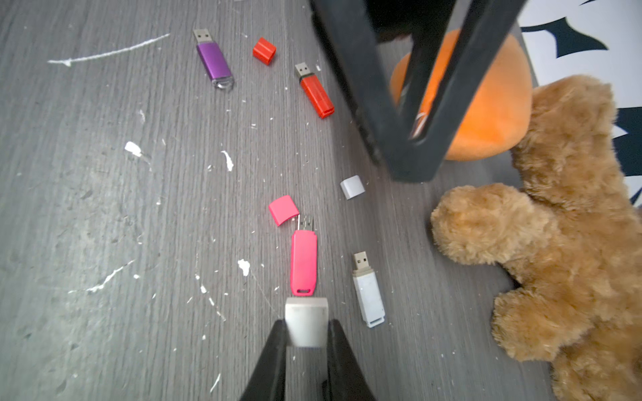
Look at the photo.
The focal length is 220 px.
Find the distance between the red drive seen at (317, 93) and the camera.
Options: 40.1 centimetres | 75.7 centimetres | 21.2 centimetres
21.2 centimetres
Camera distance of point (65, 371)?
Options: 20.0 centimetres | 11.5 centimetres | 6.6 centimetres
11.5 centimetres
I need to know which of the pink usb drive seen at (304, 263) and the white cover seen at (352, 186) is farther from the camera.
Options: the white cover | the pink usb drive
the white cover
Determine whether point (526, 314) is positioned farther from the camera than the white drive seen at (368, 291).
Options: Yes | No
Yes
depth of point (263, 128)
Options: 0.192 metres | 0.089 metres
0.192 metres
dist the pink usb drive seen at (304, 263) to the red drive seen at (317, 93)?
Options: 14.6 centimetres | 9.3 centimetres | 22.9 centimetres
14.6 centimetres
